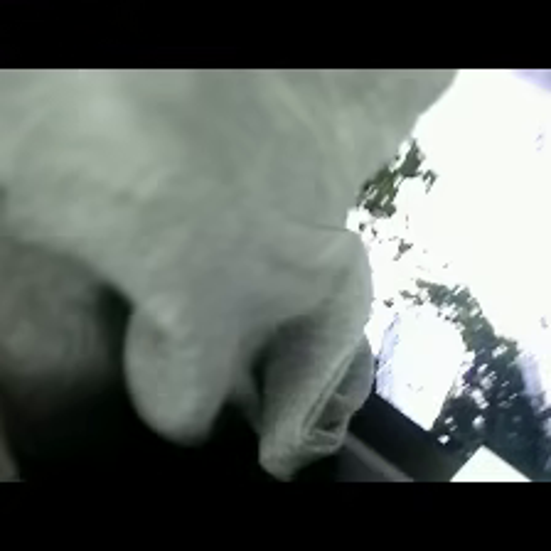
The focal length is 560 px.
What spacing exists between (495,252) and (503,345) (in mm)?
79

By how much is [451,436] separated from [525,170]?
0.233 m

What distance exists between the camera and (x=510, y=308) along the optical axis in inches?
18.77

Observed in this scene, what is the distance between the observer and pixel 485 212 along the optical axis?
478mm

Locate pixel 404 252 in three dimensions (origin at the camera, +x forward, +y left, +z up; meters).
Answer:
(0.475, -0.139, 0.046)

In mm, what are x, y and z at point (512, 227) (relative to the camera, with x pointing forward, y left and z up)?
(479, -231, 67)

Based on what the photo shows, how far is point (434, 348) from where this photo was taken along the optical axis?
18.77 inches

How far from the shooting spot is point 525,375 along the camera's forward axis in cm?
47.7

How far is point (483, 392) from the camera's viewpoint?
0.478 m

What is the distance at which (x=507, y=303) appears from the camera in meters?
0.477

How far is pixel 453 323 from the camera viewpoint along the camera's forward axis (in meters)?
0.477

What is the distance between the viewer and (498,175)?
1.562 ft

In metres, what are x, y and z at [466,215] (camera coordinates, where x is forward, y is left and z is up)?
(0.479, -0.192, 0.077)

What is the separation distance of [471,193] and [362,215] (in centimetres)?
9.4

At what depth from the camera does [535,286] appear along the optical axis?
1.571 ft

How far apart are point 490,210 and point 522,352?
0.123 m

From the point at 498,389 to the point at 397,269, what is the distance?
0.437 ft

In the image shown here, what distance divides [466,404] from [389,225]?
0.165m
